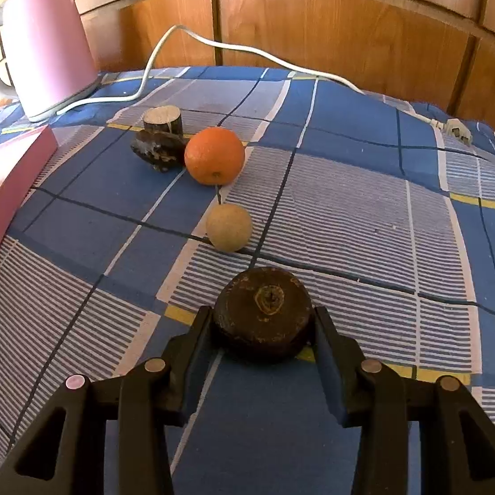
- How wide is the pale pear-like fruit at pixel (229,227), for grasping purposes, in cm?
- Approximately 2.5 cm.
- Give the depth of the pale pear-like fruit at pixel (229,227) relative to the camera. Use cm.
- The camera is 14.1 cm from the pale pear-like fruit at pixel (229,227).
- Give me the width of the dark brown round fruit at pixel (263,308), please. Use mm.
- 39 mm wide.
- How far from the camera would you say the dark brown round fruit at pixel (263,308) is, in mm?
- 106 mm from the camera.
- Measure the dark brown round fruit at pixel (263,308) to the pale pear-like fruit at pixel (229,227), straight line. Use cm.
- The distance is about 5.1 cm.
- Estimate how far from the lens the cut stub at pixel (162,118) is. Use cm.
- 20.9 cm from the camera.
